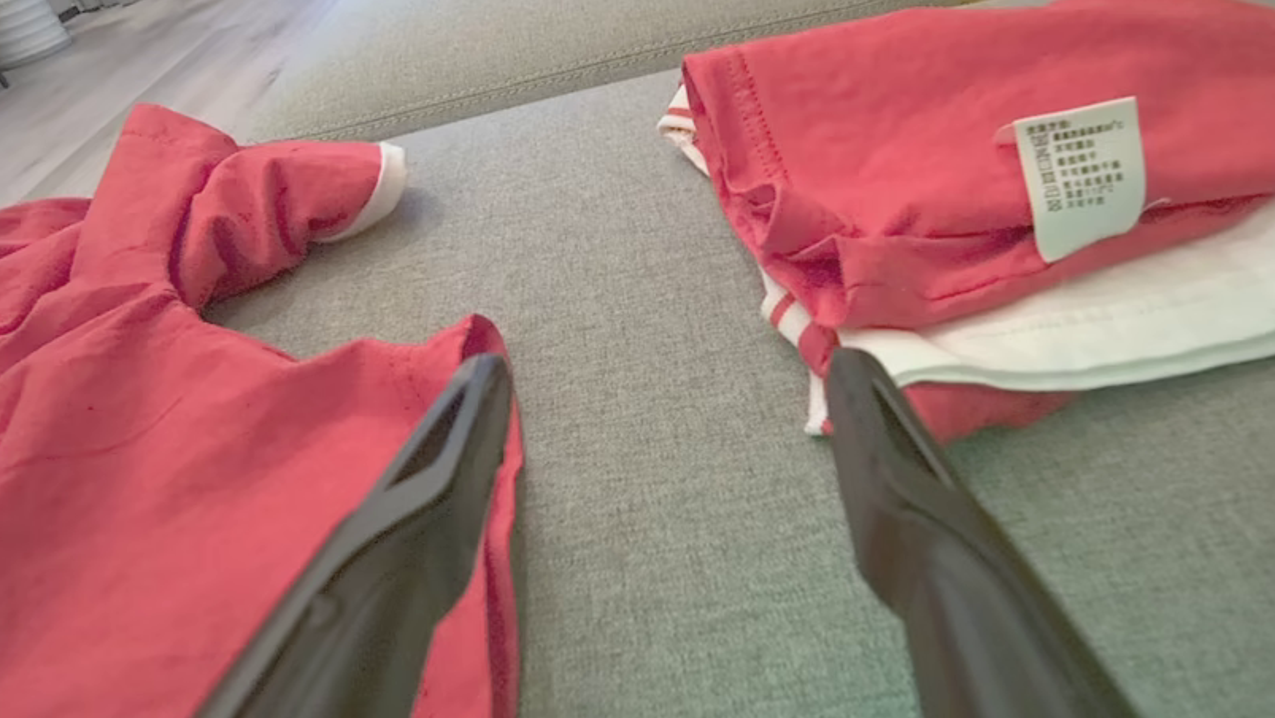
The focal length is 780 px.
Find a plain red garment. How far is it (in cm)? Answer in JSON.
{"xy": [2, 483], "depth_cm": 16.9}
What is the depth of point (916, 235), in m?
0.184
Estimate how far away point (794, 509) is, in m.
0.161
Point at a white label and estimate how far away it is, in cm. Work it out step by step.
Position in the image: (1075, 145)
Edge pixels: (1072, 110), (1098, 239)
Apparent size = sqrt((1098 - 1072)^2 + (239 - 110)^2) = 132 px
Physical size ≈ 3.0 cm
Depth = focal length * physical size / apparent size = 780 * 3.0 / 132 = 17.7 cm
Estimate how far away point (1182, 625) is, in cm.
13.2
